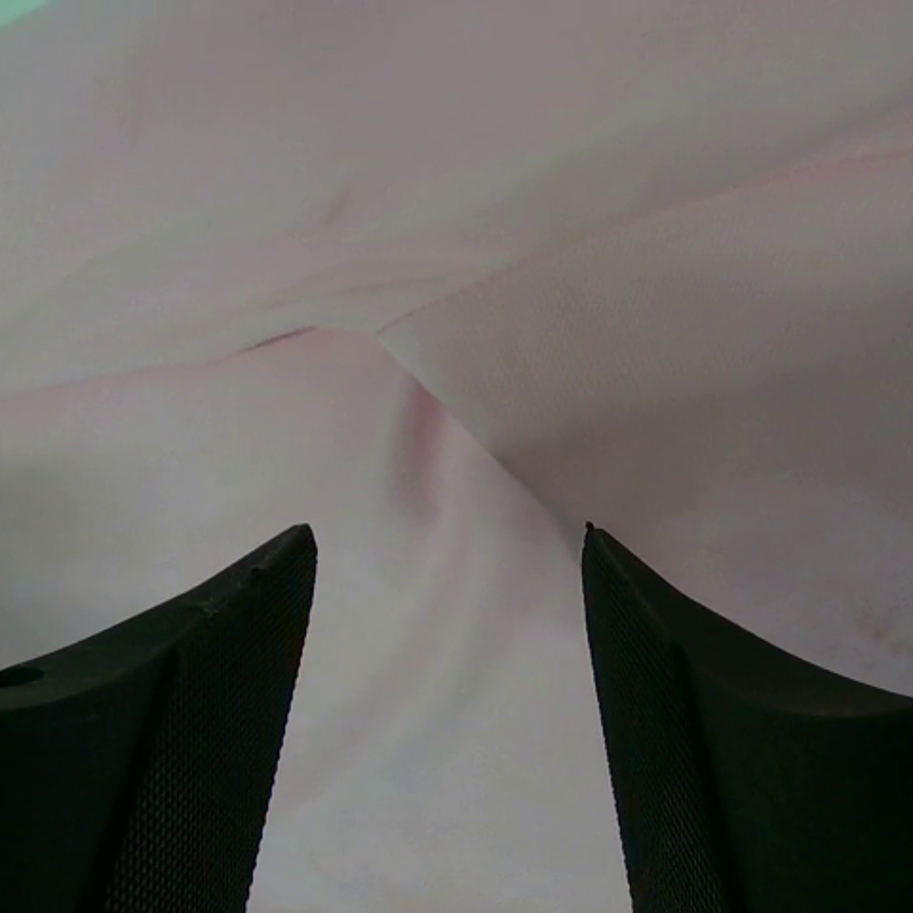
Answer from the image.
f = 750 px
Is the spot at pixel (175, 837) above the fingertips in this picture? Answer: no
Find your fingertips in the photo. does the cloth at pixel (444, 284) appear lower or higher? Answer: higher
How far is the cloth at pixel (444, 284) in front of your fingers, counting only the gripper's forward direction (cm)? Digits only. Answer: 6.8
